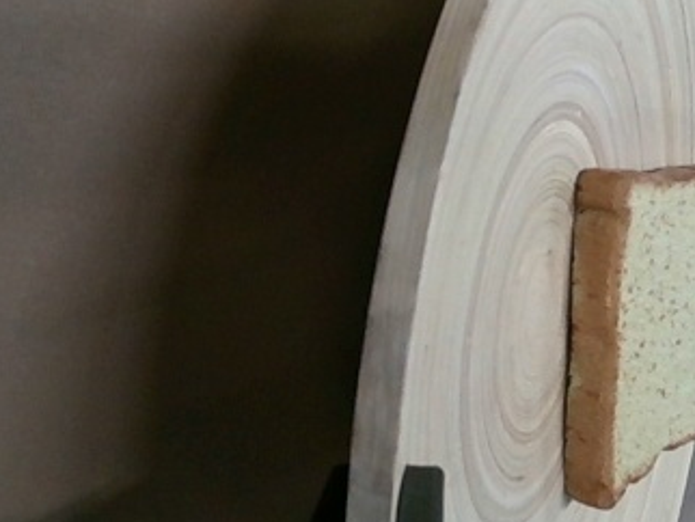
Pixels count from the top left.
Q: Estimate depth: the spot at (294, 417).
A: 197 mm
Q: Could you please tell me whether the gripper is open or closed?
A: The gripper appears to be open, with a gap between its two dark fingertips.
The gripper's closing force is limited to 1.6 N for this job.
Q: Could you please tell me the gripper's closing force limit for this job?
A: The closing force limit is 1.6 N.
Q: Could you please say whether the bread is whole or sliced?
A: The bread is sliced, with its pale inside showing.
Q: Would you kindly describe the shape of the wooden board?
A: The wooden board appears round, with a curved edge.
